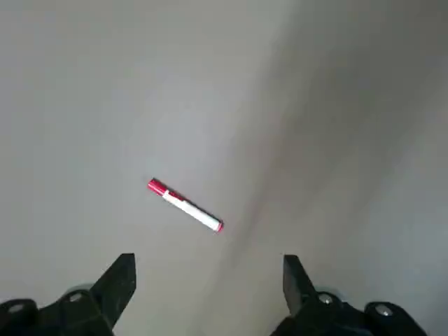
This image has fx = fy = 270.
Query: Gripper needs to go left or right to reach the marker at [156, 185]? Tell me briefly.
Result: Looks like left.
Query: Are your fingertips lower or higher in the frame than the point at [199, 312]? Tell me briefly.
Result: In the frame, the fingertips appear higher than the point at [199, 312].
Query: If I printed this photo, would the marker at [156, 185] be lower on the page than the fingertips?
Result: No.
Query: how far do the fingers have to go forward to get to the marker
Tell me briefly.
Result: About 10.9 inches.
